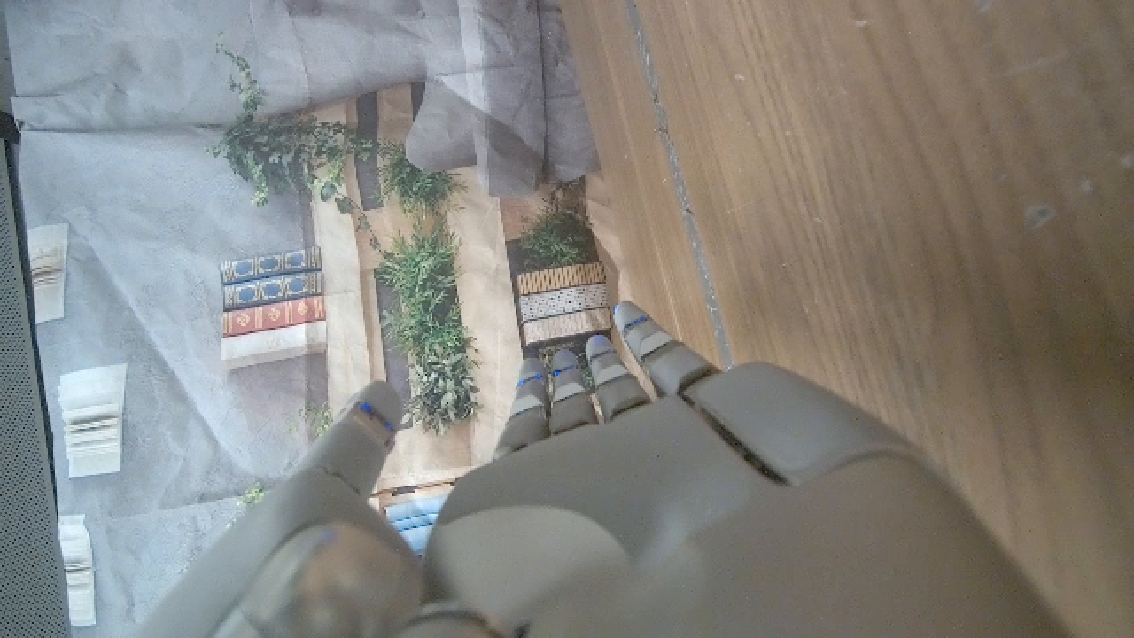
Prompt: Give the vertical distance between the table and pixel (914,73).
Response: It's 0.0 inches up.

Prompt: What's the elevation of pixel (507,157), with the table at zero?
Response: It's 4.9 inches up.

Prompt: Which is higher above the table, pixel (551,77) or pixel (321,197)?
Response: It's pixel (321,197).

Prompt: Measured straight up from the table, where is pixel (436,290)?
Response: Its height is 10.1 inches.

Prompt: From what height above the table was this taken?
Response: The camera is at 4.2 inches.

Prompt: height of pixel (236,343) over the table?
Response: Its height is 21.0 inches.

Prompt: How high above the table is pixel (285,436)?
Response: Its height is 19.0 inches.

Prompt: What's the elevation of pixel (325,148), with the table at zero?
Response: Its height is 14.3 inches.

